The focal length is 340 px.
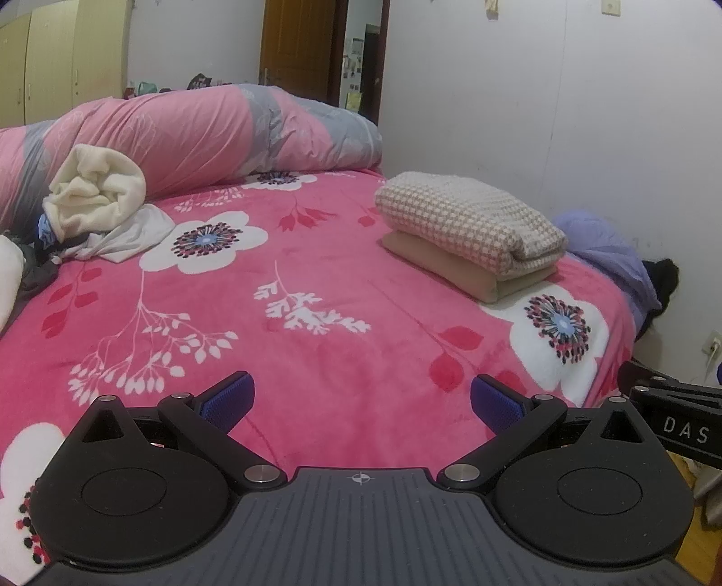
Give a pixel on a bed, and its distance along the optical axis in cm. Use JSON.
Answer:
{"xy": [343, 316], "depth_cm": 40.4}

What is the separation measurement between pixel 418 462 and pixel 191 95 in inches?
35.17

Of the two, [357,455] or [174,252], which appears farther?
[174,252]

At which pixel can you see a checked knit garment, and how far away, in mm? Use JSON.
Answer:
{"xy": [469, 221], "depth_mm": 430}

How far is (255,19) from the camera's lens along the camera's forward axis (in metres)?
1.80

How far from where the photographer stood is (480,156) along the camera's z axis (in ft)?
4.77

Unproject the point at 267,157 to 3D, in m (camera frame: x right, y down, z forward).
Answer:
(-0.279, -0.402, 0.884)

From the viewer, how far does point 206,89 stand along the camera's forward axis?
69.4 cm

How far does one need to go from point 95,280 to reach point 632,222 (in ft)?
5.02

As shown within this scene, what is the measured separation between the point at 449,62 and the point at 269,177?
122.9 centimetres

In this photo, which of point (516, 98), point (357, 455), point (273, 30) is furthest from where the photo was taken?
point (273, 30)

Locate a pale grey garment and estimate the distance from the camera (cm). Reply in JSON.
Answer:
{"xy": [136, 235], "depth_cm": 52.9}

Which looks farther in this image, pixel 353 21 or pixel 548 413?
pixel 353 21

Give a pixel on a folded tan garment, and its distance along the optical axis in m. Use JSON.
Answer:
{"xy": [469, 273], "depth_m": 0.454}

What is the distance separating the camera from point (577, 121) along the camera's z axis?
1.00m

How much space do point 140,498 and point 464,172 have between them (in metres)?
1.75

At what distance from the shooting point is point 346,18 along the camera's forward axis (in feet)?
7.01

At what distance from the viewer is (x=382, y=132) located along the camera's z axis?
2.02m

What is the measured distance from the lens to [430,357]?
346 mm

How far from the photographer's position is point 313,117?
99.3cm

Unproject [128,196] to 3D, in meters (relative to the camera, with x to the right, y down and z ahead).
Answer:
(-0.458, -0.197, 0.519)
